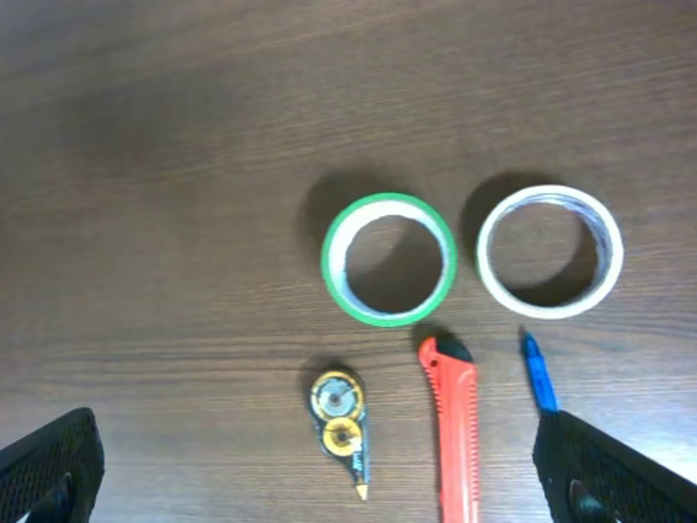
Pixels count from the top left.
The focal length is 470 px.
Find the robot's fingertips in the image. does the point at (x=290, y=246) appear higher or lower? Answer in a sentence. The point at (x=290, y=246) is higher in the image.
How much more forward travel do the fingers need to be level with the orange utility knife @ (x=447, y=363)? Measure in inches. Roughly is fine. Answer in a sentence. The forward offset of the orange utility knife @ (x=447, y=363) from the gripper's fingertips along the gripper's axis is 8 in.
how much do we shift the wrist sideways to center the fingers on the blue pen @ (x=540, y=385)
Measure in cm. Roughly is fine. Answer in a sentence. The off-center distance of the blue pen @ (x=540, y=385) from the gripper centerline is 15 cm right.
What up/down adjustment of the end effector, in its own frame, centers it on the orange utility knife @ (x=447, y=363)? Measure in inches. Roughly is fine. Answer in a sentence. For the arm to point straight at the orange utility knife @ (x=447, y=363), its up/down shift in the gripper's own frame is 5 in down.
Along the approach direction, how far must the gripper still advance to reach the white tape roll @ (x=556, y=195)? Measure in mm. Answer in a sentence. The forward distance from the fingertips along the gripper's pointing direction to the white tape roll @ (x=556, y=195) is 240 mm.
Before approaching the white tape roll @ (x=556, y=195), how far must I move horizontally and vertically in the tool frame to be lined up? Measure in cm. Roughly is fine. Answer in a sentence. To center the white tape roll @ (x=556, y=195) on the tool axis, the gripper moves 16 cm right and 2 cm down.
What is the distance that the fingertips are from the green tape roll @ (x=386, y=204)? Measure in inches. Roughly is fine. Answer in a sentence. The Euclidean distance from the gripper fingertips to the green tape roll @ (x=386, y=204) is 10 in.
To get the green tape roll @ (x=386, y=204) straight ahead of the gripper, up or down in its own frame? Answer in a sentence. In the tool frame, the vertical direction toward the green tape roll @ (x=386, y=204) is down.
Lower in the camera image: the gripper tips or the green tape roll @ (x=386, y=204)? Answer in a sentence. In the camera image, the gripper tips appear lower than the green tape roll @ (x=386, y=204).
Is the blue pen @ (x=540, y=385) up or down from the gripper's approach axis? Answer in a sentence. In the gripper's own frame, pointing straight at the blue pen @ (x=540, y=385) requires the gripper to move down.
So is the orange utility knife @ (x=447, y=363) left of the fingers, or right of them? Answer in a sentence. To grasp the orange utility knife @ (x=447, y=363), the jaws have to slide right.
